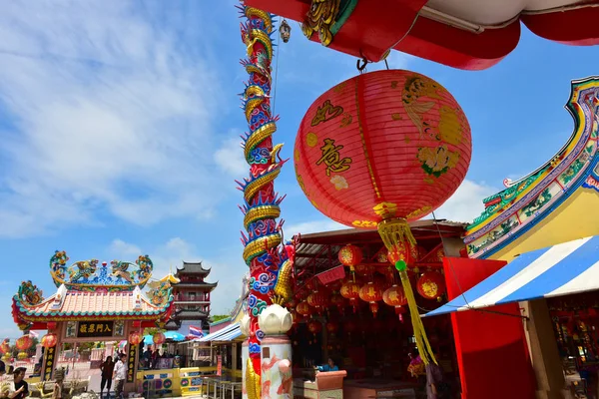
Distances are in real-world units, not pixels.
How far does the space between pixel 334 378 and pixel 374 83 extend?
7514mm

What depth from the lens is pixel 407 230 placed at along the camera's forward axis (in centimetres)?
273

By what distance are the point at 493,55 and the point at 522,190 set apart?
4.06 meters

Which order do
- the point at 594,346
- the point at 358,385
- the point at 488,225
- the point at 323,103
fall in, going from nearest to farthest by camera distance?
1. the point at 323,103
2. the point at 488,225
3. the point at 594,346
4. the point at 358,385

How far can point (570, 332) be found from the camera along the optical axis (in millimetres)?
8500

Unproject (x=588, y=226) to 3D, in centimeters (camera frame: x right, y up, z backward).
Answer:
(385, -37, -504)

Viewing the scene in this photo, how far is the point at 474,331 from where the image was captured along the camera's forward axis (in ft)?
17.6

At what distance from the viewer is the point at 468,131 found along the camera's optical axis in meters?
2.73

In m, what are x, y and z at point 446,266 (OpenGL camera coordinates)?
(2.17, -0.99, -5.58)

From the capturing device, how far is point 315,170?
8.96 ft

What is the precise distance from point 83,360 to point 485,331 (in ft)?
122

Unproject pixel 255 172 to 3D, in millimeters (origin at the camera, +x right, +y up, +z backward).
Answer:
(-1276, 788, -10867)

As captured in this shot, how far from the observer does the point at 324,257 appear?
1054 centimetres

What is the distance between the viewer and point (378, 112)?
8.26 ft

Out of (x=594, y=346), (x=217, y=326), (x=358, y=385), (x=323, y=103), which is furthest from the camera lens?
(x=217, y=326)

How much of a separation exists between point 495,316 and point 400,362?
28.2 ft

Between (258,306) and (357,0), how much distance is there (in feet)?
28.9

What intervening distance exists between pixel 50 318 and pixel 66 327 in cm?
82

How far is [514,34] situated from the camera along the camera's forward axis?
8.48 feet

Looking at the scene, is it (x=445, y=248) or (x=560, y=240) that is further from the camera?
(x=445, y=248)

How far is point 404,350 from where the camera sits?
1339 centimetres

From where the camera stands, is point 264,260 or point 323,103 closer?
point 323,103

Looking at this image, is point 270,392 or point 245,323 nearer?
point 270,392
